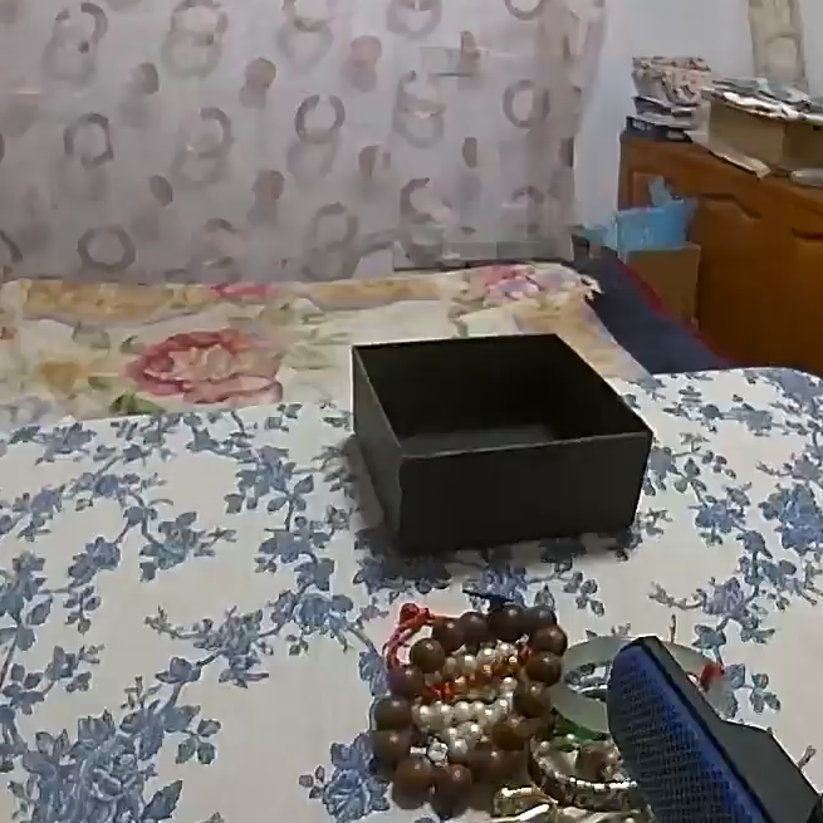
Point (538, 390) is twenty-three millimetres above the table.
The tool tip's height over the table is one hundred forty millimetres.
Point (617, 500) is twenty millimetres above the table.
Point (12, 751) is zero millimetres above the table.
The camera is two hundred thirty-five millimetres above the table.
